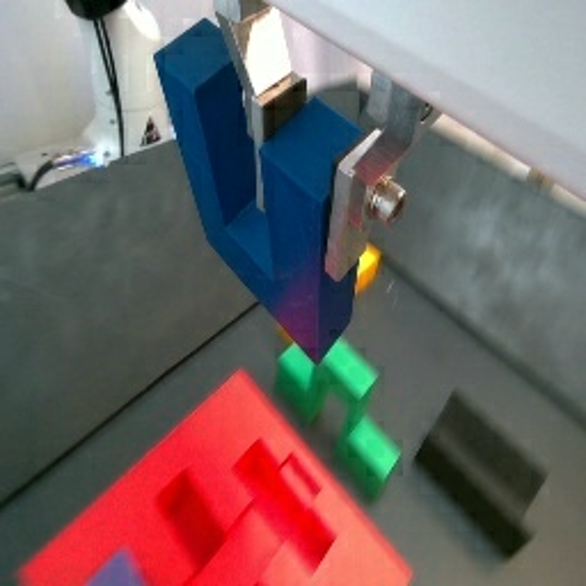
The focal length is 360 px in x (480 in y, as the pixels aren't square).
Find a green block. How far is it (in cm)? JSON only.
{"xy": [367, 452], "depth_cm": 38.7}
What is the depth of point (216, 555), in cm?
31.3
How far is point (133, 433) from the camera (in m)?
0.413
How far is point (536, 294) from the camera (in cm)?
54.7
